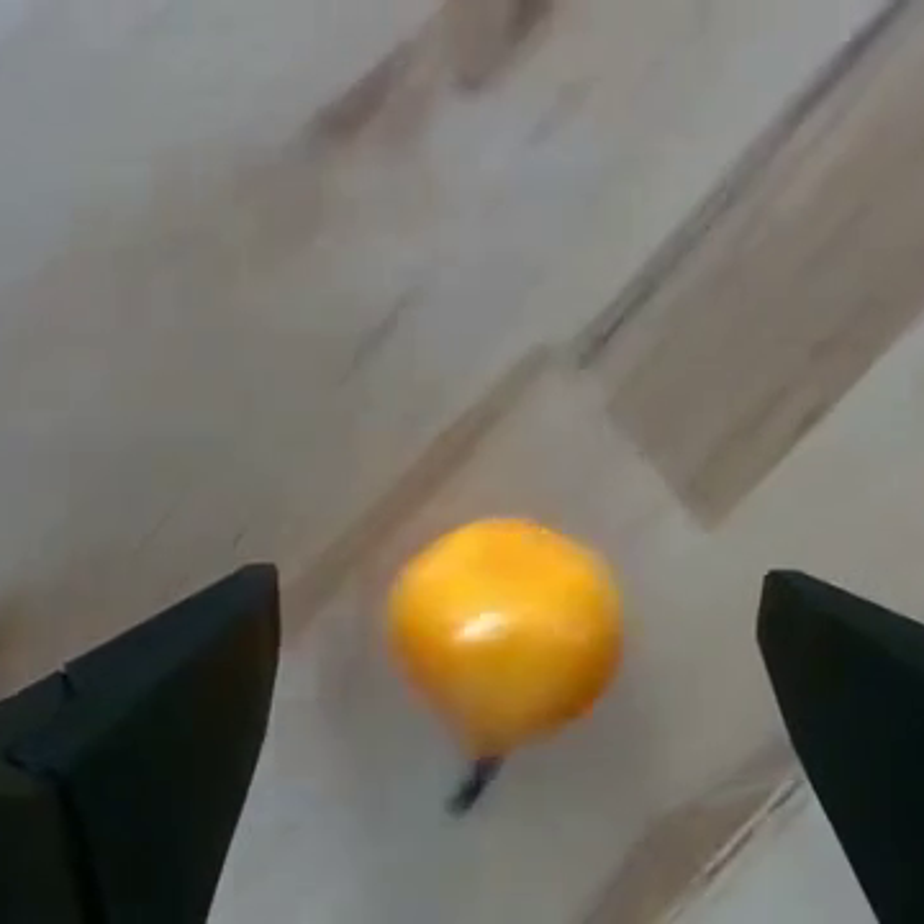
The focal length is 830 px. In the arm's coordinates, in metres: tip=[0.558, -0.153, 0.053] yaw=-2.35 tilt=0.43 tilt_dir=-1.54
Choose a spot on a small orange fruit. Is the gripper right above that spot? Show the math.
Small orange fruit: at (501, 630)
Going straight down, the gripper lands at: (521, 614)
Error right in the picture ≈ -0.005 m
Error up in the picture ≈ -0.001 m
Picture right, in the arm's axes = (cos(yaw), sin(yaw)) = (cos(-2.35), sin(-2.35)) = (-0.703, -0.711)
Picture up, in the arm's axes = (-sin(yaw), cos(yaw)) = (0.711, -0.703)
Move = error right × picture right + error up × picture up = -0.005 × (-0.703, -0.711) + (-0.001) × (0.711, -0.703) = (0.003, 0.004) m
Target = tip + move = (0.558, -0.153) + (0.003, 0.004) = (0.561, -0.149) m
Length of the move = √(0.003² + 0.004²) = 0.005 m
Lined up (within 0.02 m)? 0.005 < 0.02, so yes
